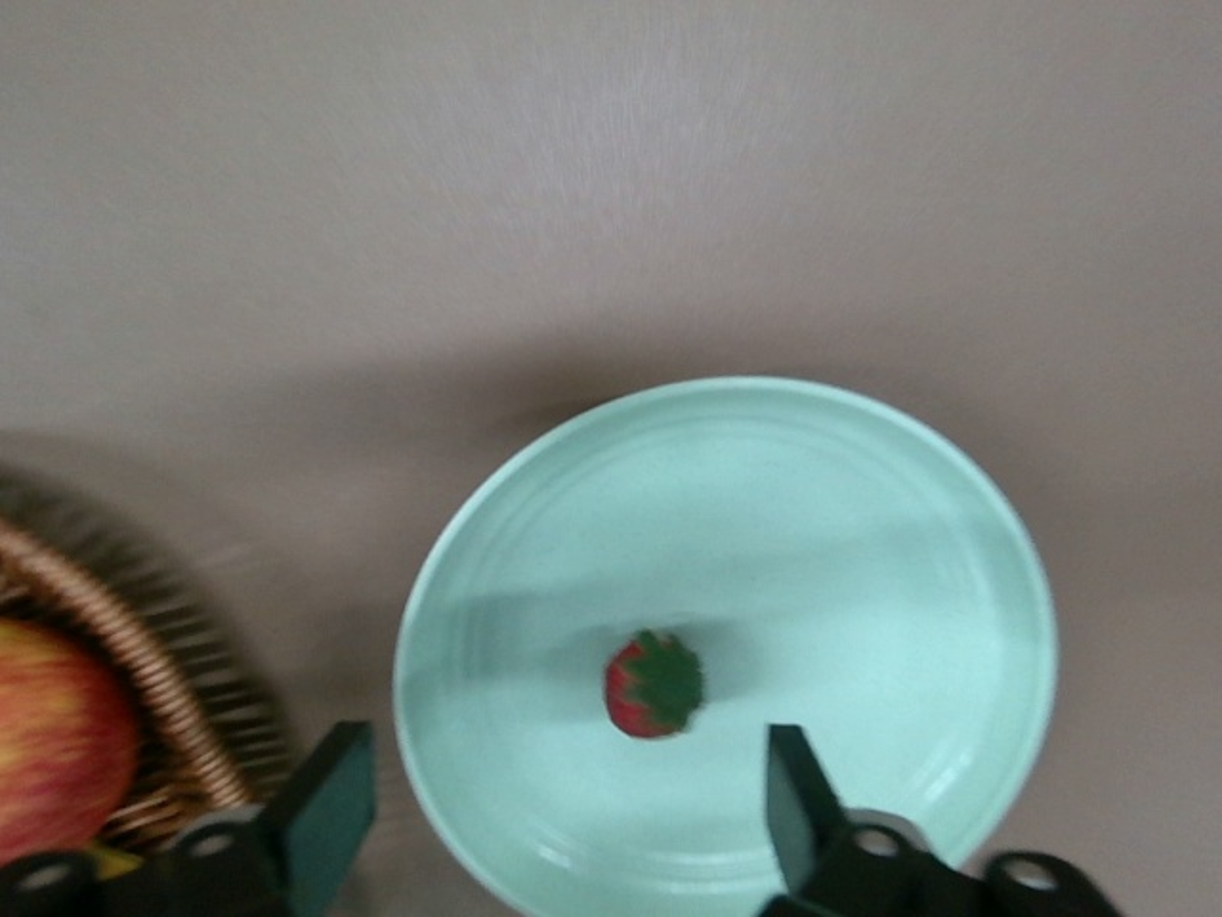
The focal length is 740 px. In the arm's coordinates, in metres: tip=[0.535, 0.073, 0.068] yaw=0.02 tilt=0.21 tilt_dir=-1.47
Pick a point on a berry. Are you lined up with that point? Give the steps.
Berry: pixel (653, 684)
Going straight down, the gripper lands at: (579, 599)
Offset right in the image ≈ 0.022 m
Offset up in the image ≈ -0.015 m
Image right, in the arm's axes = (cos(yaw), sin(yaw)) = (cos(0.02), sin(0.02)) = (1.000, 0.020)
Image up, in the arm's axes = (-sin(yaw), cos(yaw)) = (-0.020, 1.000)
Move = offset right × image right + offset up × image up = 0.022 × (1.000, 0.020) + (-0.015) × (-0.020, 1.000) = (0.022, -0.015) m
Target = tip + move = (0.535, 0.073) + (0.022, -0.015) = (0.557, 0.058) m
Length of the move = √(0.022² + (-0.015)²) = 0.027 m
Lined up (within 0.02 m)? 0.027 ≥ 0.02, so no
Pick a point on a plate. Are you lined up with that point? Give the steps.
Plate: pixel (898, 516)
Going straight down, the gripper lands at: (579, 599)
Offset right in the image ≈ 0.099 m
Offset up in the image ≈ 0.025 m
Image right, in the arm's axes = (cos(yaw), sin(yaw)) = (cos(0.02), sin(0.02)) = (1.000, 0.020)
Image up, in the arm's axes = (-sin(yaw), cos(yaw)) = (-0.020, 1.000)
Move = offset right × image right + offset up × image up = 0.099 × (1.000, 0.020) + 0.025 × (-0.020, 1.000) = (0.099, 0.027) m
Target = tip + move = (0.535, 0.073) + (0.099, 0.027) = (0.634, 0.100) m
Length of the move = √(0.099² + 0.027²) = 0.103 m
Lined up (within 0.02 m)? 0.103 ≥ 0.02, so no
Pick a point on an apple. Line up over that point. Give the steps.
Apple: pixel (58, 736)
Going straight down, the gripper lands at: (579, 599)
Offset right in the image ≈ -0.131 m
Offset up in the image ≈ -0.009 m
Image right, in the arm's axes = (cos(yaw), sin(yaw)) = (cos(0.02), sin(0.02)) = (1.000, 0.020)
Image up, in the arm's axes = (-sin(yaw), cos(yaw)) = (-0.020, 1.000)
Move = offset right × image right + offset up × image up = -0.131 × (1.000, 0.020) + (-0.009) × (-0.020, 1.000) = (-0.131, -0.012) m
Target = tip + move = (0.535, 0.073) + (-0.131, -0.012) = (0.404, 0.061) m
Length of the move = √((-0.131)² + (-0.012)²) = 0.132 m
Lined up before the move (within 0.02 m)? 0.132 ≥ 0.02, so no
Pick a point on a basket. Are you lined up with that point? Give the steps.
Basket: pixel (134, 631)
Going straight down, the gripper lands at: (579, 599)
Offset right in the image ≈ -0.120 m
Offset up in the image ≈ 0.009 m (measured parallel to the ground, though from here the point appears below the landing spot)
Image right, in the arm's axes = (cos(yaw), sin(yaw)) = (cos(0.02), sin(0.02)) = (1.000, 0.020)
Image up, in the arm's axes = (-sin(yaw), cos(yaw)) = (-0.020, 1.000)
Move = offset right × image right + offset up × image up = -0.120 × (1.000, 0.020) + 0.009 × (-0.020, 1.000) = (-0.120, 0.007) m
Target = tip + move = (0.535, 0.073) + (-0.120, 0.007) = (0.415, 0.080) m
Length of the move = √((-0.120)² + 0.007²) = 0.120 m
Lined up (within 0.02 m)? 0.120 ≥ 0.02, so no
